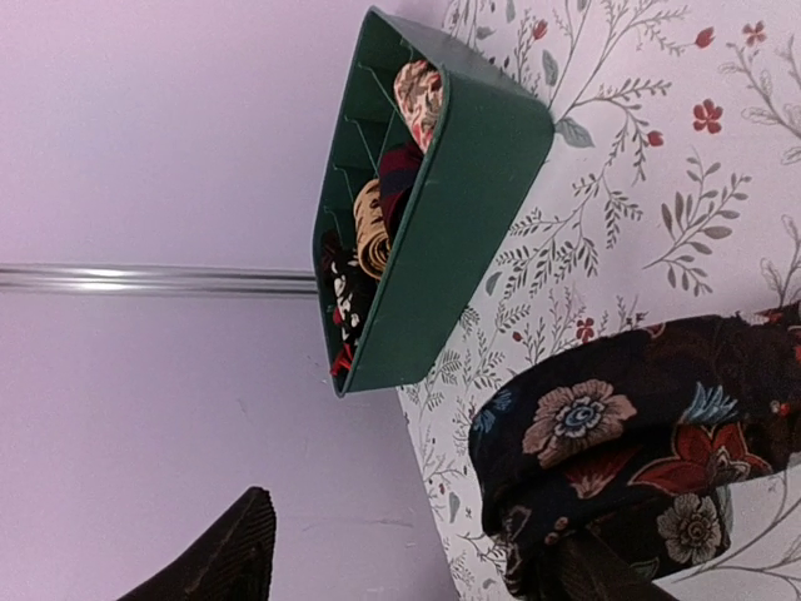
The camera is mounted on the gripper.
**Question:** If the end effector travels 40 cm straight along where it's pointed, does it stop short of the green compartment tray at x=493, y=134? Write 1 for yes and 0 for no.
**Answer:** 0

**Question:** How far forward, along the gripper's axis, is the small roll at x=371, y=231 from the tips of the jaws? In cm, please. Tell me briefly.
**Answer:** About 23.7 cm along the axis.

**Question:** Gripper needs to go left or right to reach the small roll at x=371, y=231? Tell me briefly.
**Answer:** The small roll at x=371, y=231? left.

**Question:** in gripper-cam coordinates, is the green compartment tray an up move or a down move? Tell me briefly.
**Answer:** In the picture, up.

